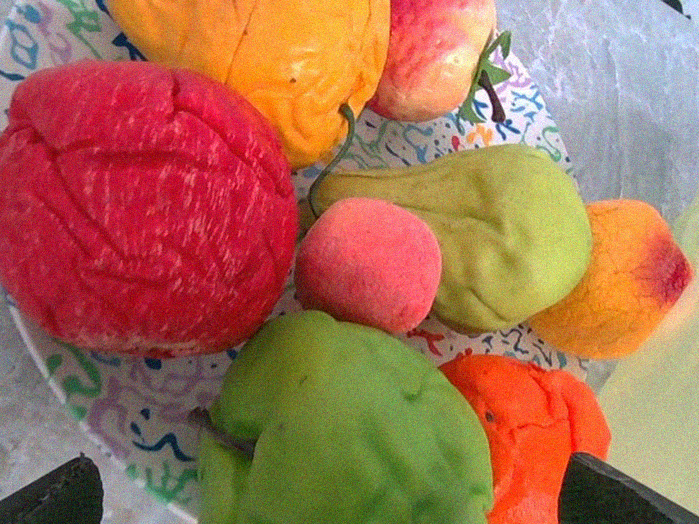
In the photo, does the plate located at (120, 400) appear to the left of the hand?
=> yes
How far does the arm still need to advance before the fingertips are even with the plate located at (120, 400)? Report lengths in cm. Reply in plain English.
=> Approximately 3.7 centimetres.
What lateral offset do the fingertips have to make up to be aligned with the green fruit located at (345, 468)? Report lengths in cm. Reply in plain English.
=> About 0.3 centimetres to the right, I think.
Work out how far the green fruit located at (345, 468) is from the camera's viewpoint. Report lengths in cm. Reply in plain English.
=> 9.4 centimetres.
